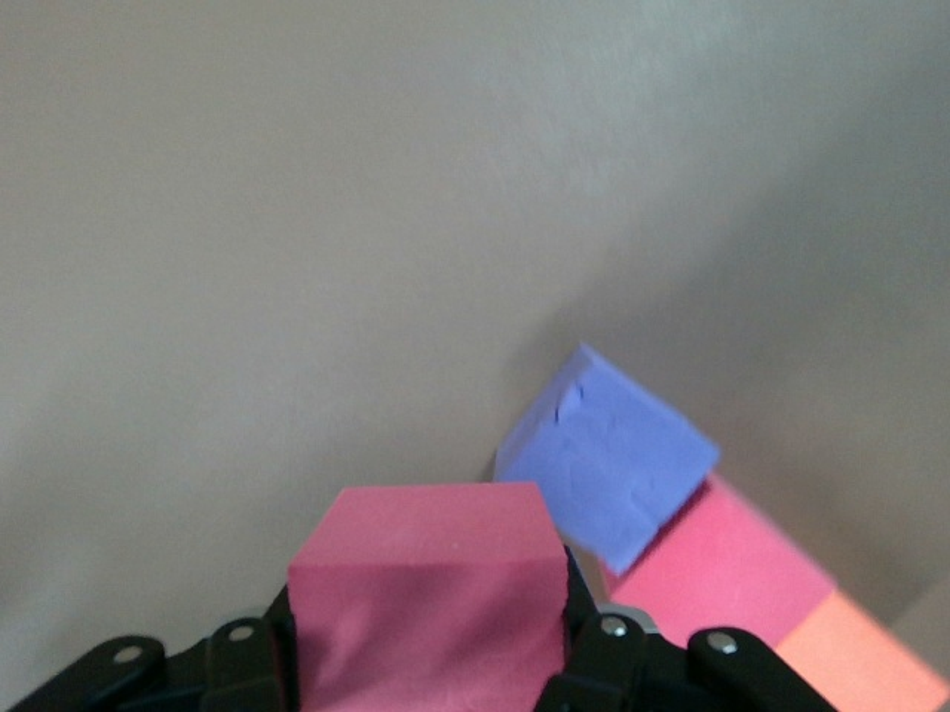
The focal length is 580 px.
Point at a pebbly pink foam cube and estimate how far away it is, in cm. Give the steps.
Position in the image: (426, 589)
Edge pixels: (290, 597), (566, 597)
Size in the image = 566 - 290 = 276 px
True size: about 5.9 cm
Depth = focal length * true size / size in the image = 580 * 5.9 / 276 = 12.4 cm
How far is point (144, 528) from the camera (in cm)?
29.6
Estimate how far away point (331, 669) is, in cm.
12.0
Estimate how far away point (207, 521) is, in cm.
29.2
